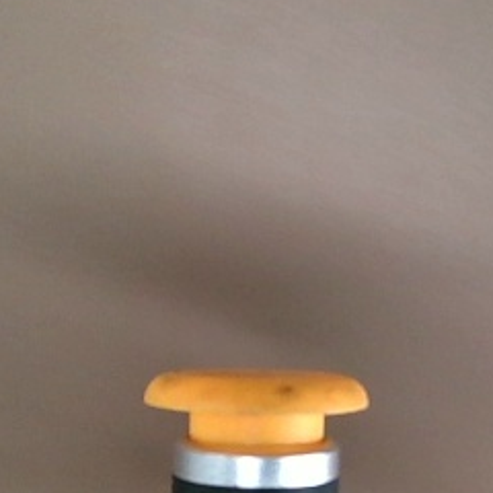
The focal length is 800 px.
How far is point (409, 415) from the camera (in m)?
0.341
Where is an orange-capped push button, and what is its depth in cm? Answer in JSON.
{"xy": [247, 411], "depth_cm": 12.9}
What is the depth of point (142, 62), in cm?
30.4
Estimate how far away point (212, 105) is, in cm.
30.8
